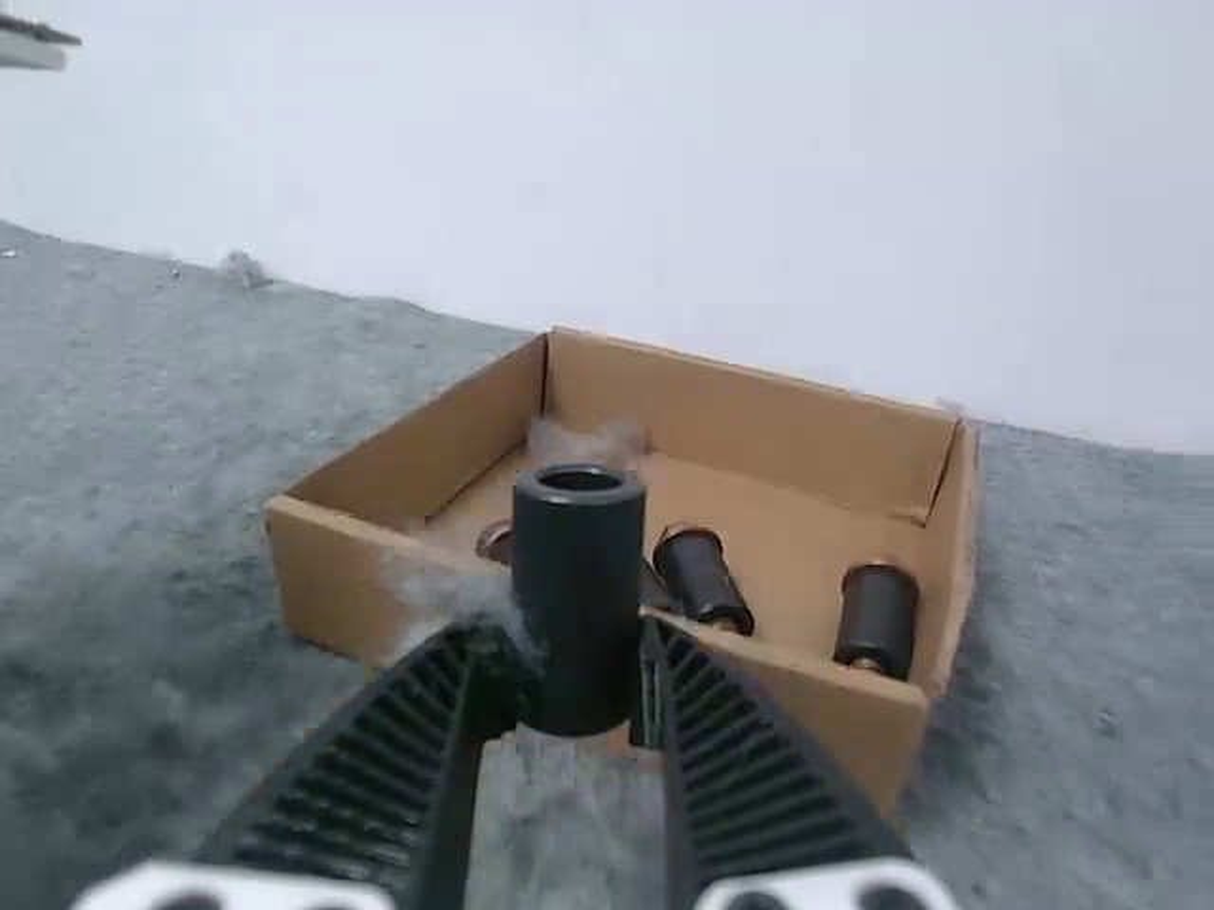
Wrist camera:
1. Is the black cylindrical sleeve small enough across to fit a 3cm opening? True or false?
true
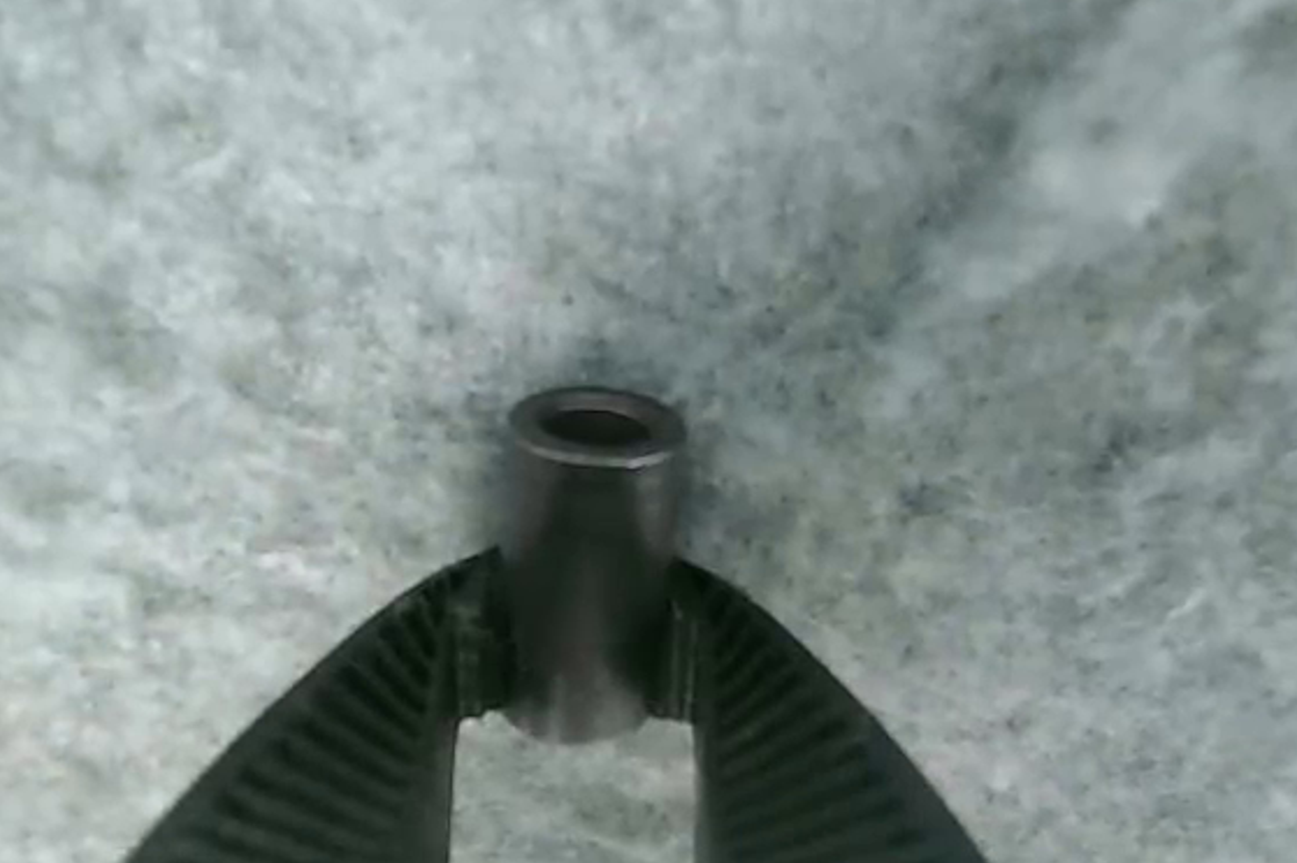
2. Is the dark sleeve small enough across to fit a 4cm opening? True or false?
true
